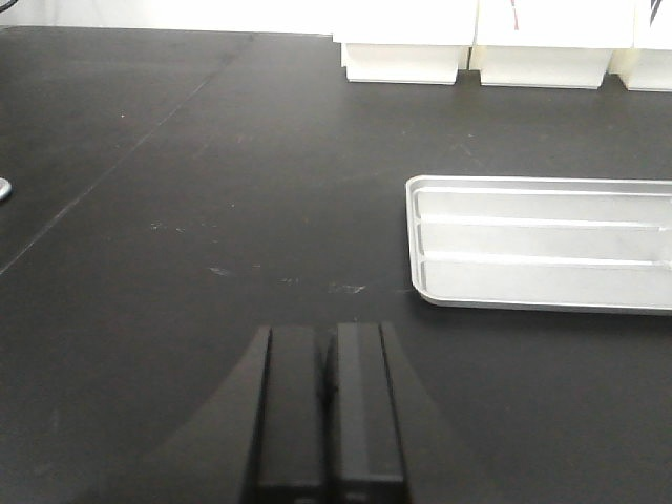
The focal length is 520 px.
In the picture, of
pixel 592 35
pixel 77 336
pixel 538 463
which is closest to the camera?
pixel 538 463

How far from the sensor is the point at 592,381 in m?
0.27

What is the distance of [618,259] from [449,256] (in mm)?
107

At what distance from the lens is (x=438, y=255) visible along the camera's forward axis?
34.7 cm

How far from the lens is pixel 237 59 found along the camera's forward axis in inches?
27.99

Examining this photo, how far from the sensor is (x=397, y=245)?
1.188ft

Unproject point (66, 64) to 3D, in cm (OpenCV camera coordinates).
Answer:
(-35.3, -22.7, 71.3)

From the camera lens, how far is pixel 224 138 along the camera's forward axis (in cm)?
51.1

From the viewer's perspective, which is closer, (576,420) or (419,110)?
(576,420)

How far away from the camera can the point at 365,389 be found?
0.09m

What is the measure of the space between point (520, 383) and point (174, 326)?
194mm

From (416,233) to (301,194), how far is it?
4.15 inches

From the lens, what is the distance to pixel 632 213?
37.9 centimetres

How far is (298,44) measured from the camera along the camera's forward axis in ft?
2.49

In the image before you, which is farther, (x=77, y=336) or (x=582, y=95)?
(x=582, y=95)

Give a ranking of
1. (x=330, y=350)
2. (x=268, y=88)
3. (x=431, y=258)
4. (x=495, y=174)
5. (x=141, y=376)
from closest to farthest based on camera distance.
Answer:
(x=330, y=350)
(x=141, y=376)
(x=431, y=258)
(x=495, y=174)
(x=268, y=88)

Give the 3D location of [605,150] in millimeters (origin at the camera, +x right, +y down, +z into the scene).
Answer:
(249, -71, 466)

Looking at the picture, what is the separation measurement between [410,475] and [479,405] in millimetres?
207

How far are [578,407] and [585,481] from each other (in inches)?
1.50

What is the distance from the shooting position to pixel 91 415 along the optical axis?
0.854ft

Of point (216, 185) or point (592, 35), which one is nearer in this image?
point (216, 185)

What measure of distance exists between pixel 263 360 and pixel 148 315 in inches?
9.30

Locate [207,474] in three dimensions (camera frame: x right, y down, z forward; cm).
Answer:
(-1.5, 3.1, 6.7)
